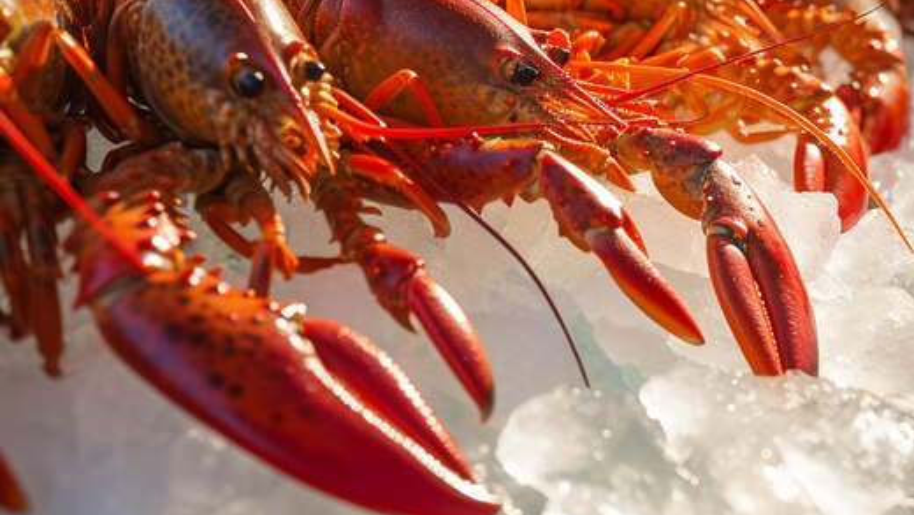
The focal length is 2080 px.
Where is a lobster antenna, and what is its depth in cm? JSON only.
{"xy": [783, 109], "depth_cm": 88.6}
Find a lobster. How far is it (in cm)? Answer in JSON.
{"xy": [545, 160], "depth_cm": 80.7}
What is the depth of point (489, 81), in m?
0.865
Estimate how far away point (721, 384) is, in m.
0.771
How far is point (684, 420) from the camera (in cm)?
75.7
